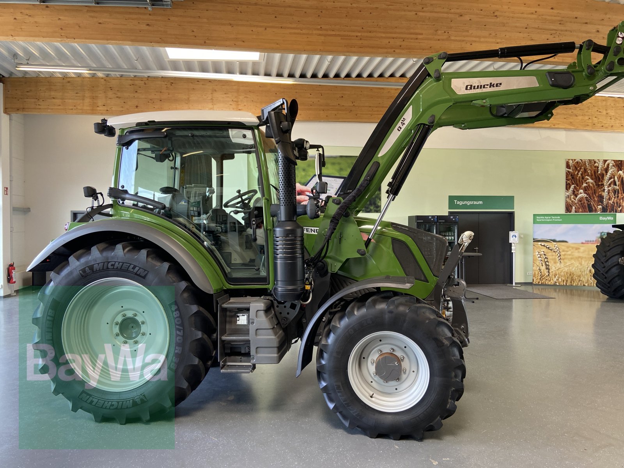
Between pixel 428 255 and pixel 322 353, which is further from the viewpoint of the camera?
pixel 428 255

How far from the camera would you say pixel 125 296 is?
9.77ft

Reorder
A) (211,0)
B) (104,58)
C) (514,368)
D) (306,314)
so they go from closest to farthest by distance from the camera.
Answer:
(306,314) → (514,368) → (211,0) → (104,58)

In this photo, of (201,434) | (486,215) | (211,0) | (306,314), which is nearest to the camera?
(201,434)

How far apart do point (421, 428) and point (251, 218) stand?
1888 mm

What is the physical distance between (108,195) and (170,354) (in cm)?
141

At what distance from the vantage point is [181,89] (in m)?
8.87

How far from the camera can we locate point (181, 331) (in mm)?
2803

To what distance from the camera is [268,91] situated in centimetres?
908

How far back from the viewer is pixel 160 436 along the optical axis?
2.64 meters

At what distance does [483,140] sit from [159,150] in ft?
29.8

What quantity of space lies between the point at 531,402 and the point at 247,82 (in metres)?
8.25

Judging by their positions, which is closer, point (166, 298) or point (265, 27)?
point (166, 298)

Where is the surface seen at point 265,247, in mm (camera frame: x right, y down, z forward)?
(-361, 104, 3070)

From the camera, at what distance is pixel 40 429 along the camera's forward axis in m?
2.72

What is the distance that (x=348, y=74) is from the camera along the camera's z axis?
9156mm

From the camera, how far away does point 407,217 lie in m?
10.1

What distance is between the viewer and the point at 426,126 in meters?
2.93

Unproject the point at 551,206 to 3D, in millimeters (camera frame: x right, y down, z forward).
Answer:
(6234, -725, 10320)

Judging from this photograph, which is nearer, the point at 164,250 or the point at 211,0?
the point at 164,250

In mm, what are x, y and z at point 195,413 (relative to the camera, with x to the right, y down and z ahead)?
(-876, 1345, 2977)

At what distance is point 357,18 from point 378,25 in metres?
0.34

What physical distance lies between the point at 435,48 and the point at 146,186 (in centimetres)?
518
